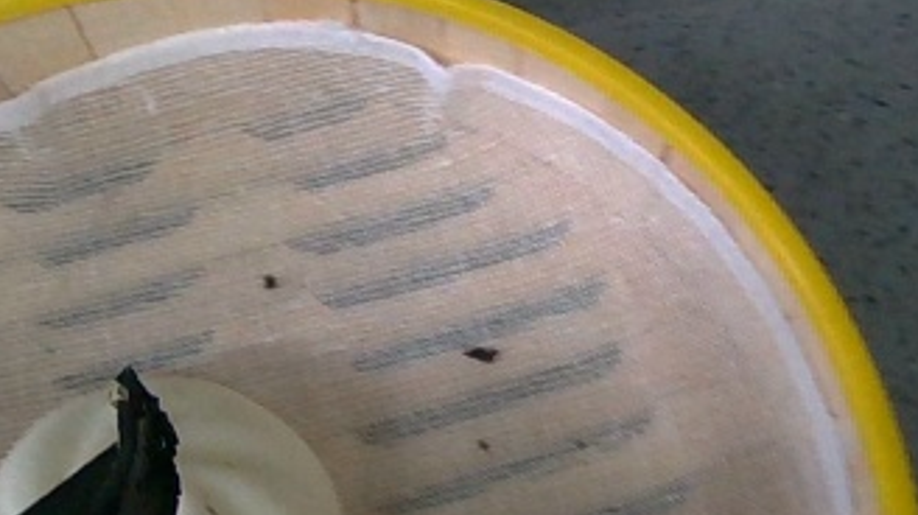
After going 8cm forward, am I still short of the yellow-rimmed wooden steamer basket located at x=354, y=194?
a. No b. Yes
b. Yes

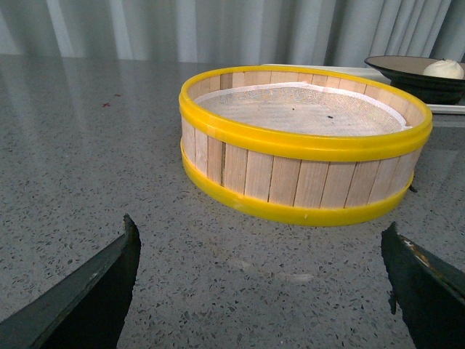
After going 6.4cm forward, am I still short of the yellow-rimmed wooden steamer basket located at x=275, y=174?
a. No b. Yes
b. Yes

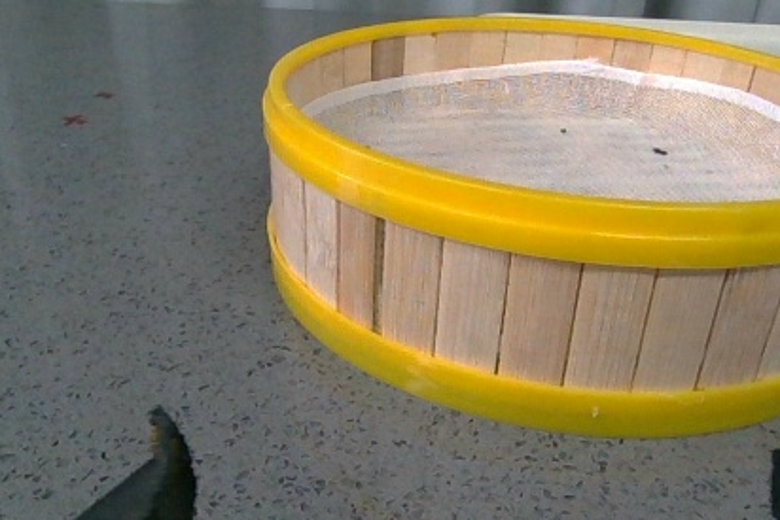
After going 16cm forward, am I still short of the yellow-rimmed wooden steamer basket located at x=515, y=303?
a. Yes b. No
b. No

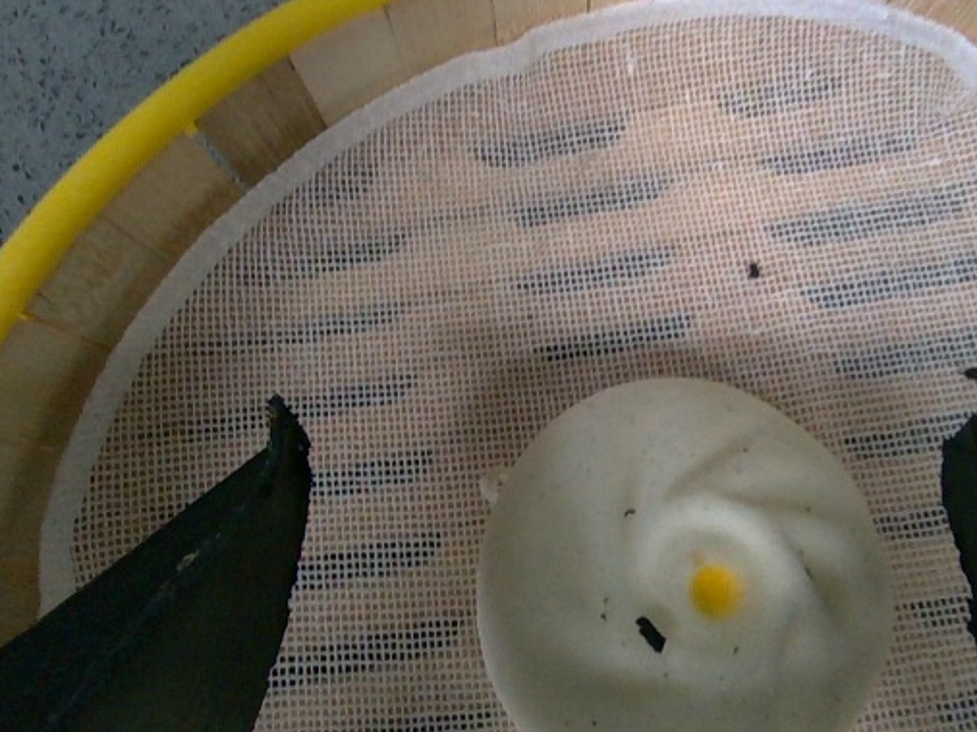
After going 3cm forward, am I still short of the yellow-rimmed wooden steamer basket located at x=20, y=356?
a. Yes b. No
b. No

